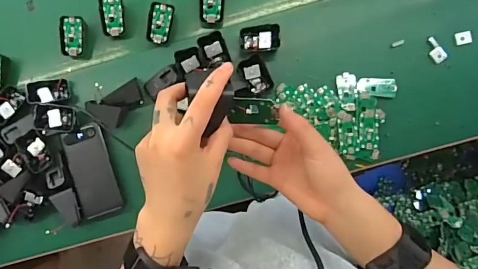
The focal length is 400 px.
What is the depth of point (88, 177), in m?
0.673
